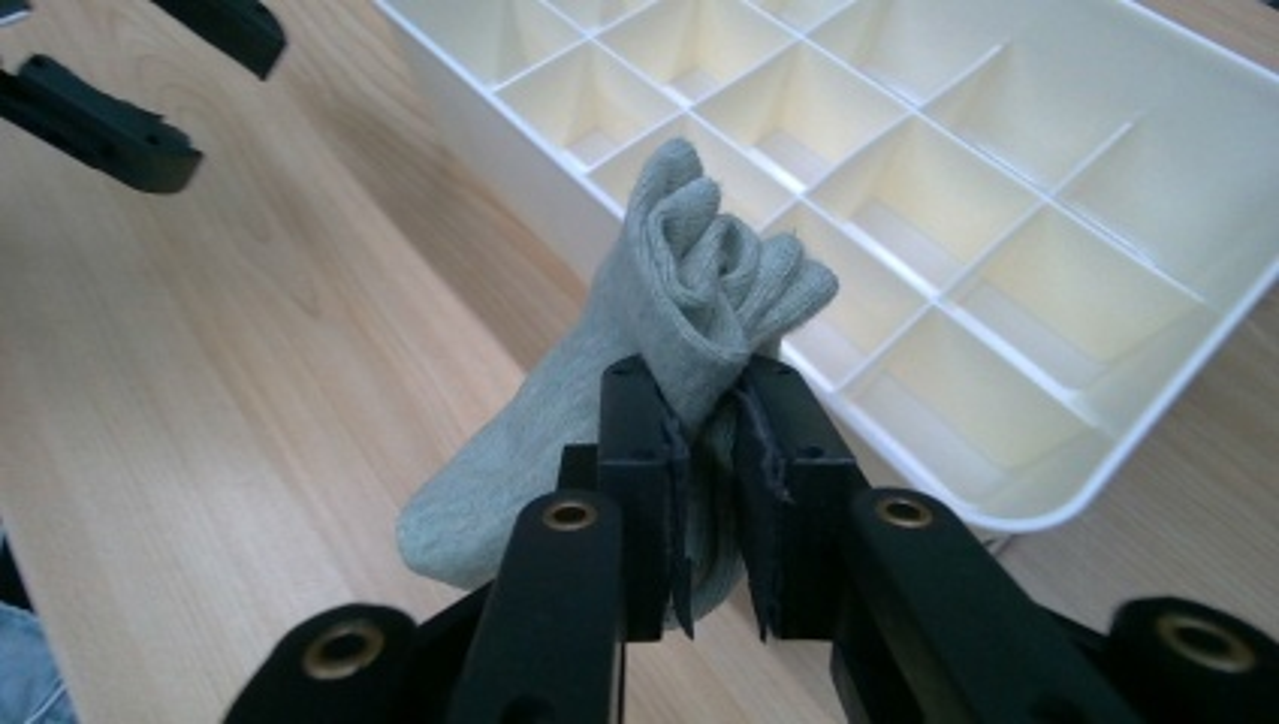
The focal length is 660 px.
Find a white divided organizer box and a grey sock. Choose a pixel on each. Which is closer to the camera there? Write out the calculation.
White divided organizer box: pixel (1108, 194), depth: about 26.7 cm
Grey sock: pixel (704, 291), depth: about 9.6 cm
Depths: 9.6 < 26.7
Closer: grey sock
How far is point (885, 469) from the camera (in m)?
0.156
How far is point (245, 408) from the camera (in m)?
0.248
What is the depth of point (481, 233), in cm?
28.4
